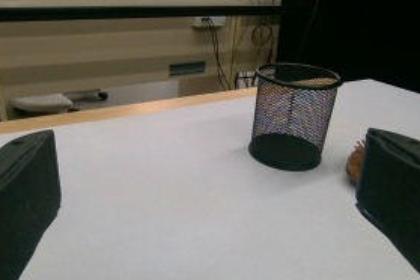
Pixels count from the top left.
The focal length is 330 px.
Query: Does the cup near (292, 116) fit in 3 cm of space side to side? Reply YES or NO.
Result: NO
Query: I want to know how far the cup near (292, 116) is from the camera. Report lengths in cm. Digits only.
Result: 32.9
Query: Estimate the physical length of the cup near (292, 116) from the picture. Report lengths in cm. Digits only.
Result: 12.6
